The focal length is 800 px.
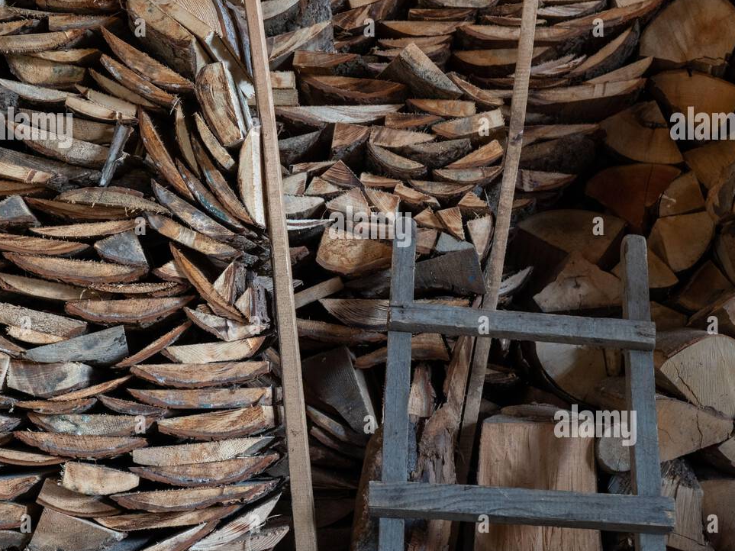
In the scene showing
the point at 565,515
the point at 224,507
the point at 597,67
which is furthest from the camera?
the point at 597,67

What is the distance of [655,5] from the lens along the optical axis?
264 centimetres

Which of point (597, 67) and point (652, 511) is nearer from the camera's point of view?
point (652, 511)

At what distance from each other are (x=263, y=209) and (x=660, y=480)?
1193 mm

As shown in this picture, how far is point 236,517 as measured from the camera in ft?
7.16

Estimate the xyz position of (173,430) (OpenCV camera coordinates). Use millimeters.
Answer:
(-498, 399, 2061)

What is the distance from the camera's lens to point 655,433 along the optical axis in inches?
75.1

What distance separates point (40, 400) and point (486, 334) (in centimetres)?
115

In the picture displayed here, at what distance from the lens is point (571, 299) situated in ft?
7.93

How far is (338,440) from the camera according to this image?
2.31 meters

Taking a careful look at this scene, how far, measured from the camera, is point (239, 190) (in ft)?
6.92

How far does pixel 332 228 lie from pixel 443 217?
1.09 feet

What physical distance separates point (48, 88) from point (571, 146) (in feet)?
5.27

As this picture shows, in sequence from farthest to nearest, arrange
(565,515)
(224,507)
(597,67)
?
(597,67)
(224,507)
(565,515)

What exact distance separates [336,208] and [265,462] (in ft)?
2.44

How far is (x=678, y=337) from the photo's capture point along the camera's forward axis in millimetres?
2190

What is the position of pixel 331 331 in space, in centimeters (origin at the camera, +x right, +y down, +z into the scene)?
(-10, 16, 231)

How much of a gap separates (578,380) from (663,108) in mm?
1004

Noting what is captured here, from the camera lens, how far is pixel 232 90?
2.13 m

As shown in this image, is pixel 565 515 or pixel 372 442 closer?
pixel 565 515

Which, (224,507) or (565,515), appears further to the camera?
(224,507)

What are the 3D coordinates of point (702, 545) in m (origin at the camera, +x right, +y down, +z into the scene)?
(0.88, 0.71, 2.10)

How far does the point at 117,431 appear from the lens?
2.06 meters
